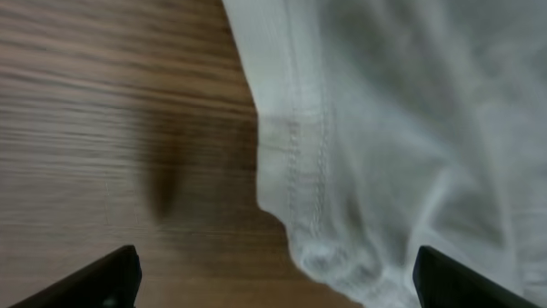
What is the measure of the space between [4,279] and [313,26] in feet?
0.519

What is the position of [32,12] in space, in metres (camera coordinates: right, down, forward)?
(-0.053, -0.031, 0.066)

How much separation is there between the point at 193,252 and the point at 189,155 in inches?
1.99

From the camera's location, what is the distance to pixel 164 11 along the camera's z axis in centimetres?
6.7

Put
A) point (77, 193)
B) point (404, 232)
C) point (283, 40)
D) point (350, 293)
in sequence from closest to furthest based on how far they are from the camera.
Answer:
point (283, 40), point (77, 193), point (404, 232), point (350, 293)

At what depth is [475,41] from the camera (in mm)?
75

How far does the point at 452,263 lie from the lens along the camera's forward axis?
76 millimetres

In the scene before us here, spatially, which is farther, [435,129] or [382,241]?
[382,241]

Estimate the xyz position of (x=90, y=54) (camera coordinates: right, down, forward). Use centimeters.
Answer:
(-4.4, -2.4, 7.2)

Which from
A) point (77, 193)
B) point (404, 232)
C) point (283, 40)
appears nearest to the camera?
point (283, 40)

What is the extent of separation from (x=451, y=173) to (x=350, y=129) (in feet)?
0.144

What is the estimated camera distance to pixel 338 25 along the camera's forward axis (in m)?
0.071

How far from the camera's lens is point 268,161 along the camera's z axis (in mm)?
95

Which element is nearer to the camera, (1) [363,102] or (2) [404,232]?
(1) [363,102]

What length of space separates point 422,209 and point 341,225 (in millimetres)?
32

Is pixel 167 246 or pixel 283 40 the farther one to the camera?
pixel 167 246

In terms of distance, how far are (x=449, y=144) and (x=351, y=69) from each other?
4.5 centimetres

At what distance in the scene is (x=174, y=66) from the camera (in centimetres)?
7.5

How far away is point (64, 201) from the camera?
101 mm

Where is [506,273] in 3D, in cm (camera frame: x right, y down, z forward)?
(12.1, 6.2, 14.9)

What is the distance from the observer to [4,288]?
0.129m

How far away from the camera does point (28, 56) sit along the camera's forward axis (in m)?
0.072

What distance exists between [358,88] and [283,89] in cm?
2.1
